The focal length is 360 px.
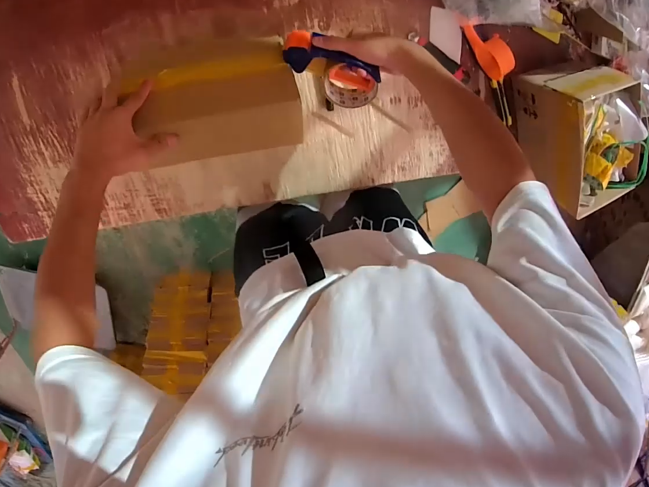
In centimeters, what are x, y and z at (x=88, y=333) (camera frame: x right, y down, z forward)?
(-26.5, 11.2, 33.7)

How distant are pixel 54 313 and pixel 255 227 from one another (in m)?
0.448

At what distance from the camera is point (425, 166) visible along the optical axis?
74.7 cm

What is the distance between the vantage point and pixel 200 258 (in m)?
1.591

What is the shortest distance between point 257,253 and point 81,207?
34.5 centimetres

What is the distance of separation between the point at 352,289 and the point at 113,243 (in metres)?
1.565

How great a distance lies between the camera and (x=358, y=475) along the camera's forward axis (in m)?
0.194

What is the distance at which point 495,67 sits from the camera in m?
0.600

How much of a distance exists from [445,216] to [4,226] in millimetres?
1715

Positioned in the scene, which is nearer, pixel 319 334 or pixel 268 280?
pixel 319 334

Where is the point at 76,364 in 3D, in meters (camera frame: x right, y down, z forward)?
(-0.245, 0.133, 0.285)

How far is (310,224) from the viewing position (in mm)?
669

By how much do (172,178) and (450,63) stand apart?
620 mm

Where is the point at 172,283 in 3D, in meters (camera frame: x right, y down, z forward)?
(-0.734, 0.204, 1.618)

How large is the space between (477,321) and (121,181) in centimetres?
69.3

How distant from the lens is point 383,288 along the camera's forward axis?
372 millimetres

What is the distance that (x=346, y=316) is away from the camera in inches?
13.65

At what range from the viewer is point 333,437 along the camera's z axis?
227 millimetres

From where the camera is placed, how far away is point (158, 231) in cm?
153.9
